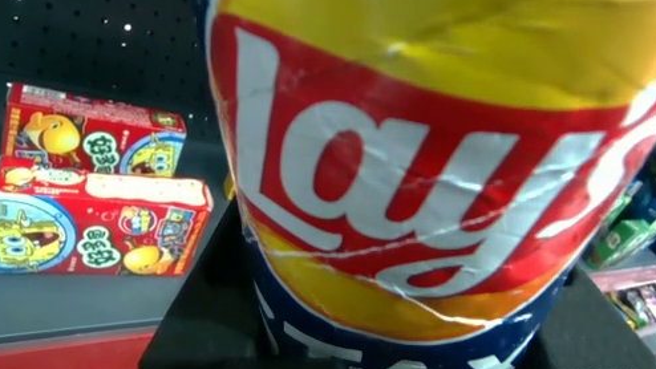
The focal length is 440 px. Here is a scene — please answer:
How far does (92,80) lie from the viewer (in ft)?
1.612

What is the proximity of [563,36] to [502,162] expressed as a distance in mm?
14

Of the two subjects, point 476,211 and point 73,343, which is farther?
point 73,343

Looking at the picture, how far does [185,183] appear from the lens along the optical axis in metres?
0.379

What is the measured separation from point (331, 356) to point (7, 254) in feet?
1.148

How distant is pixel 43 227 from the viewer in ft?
1.060

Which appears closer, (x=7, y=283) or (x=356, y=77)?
(x=356, y=77)

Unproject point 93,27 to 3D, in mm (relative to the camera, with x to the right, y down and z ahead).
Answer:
(-243, -163, 456)

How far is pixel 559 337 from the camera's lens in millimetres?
76

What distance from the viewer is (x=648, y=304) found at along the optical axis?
5.095 ft

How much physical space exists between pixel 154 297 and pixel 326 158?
1.237 feet

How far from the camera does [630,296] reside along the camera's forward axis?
4.999 feet

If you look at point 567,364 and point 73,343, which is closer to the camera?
point 567,364

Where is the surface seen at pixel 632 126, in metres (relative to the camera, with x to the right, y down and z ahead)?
(0.034, -0.006, 0.047)

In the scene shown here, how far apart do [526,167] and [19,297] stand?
1.285 ft

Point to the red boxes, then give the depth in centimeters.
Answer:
[93,228], 34.0 centimeters

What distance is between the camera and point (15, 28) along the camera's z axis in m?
0.431

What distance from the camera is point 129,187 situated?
34.7 centimetres
